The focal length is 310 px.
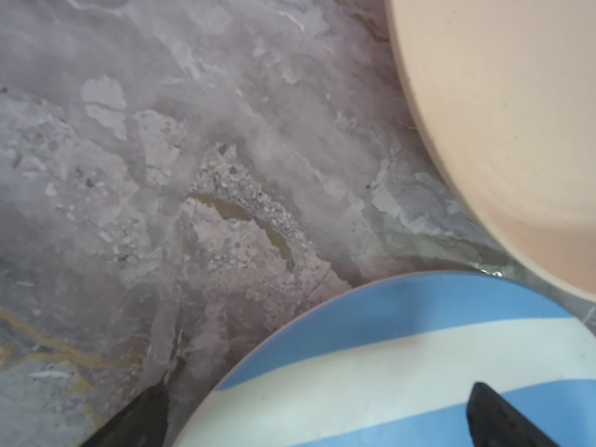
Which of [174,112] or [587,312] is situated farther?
[587,312]

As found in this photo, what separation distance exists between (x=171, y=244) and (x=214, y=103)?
4.3cm

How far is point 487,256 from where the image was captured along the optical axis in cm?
11.5

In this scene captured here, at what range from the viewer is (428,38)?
102mm

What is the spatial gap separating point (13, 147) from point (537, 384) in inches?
7.37

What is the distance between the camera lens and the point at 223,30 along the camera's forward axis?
0.10m

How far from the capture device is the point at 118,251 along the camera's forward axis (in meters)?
0.10

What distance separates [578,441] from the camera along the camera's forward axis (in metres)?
0.12

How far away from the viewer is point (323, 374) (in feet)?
0.33

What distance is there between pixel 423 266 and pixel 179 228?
0.280 ft

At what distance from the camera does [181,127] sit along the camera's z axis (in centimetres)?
9.7

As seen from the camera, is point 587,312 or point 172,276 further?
point 587,312

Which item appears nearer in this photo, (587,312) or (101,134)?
(101,134)

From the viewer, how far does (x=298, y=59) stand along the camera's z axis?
3.94 inches

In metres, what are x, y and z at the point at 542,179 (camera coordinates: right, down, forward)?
(0.095, -0.016, 0.114)

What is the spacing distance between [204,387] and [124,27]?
10.6 centimetres

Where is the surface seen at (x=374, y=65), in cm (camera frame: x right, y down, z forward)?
(2.6, -5.0, 10.3)

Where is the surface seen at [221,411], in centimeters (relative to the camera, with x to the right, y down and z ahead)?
(-2.3, 5.3, 9.5)

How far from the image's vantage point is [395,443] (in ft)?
0.35

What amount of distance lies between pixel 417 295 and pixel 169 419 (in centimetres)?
8.9

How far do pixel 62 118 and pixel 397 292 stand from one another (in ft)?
0.36
